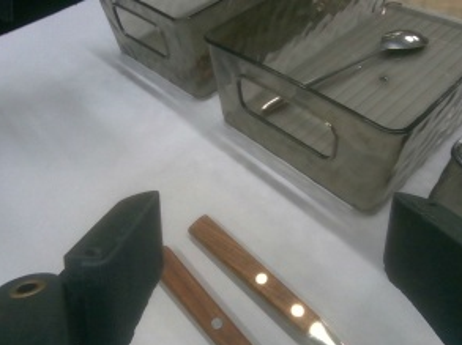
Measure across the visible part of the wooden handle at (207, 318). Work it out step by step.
True size ≈ 1.3 cm
Endpoints: (200, 325), (220, 309)
Apparent size = √((220 - 200)² + (325 - 309)²) = 26 px
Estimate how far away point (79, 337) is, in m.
0.067
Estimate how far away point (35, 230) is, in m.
0.247
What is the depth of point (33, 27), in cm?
44.1
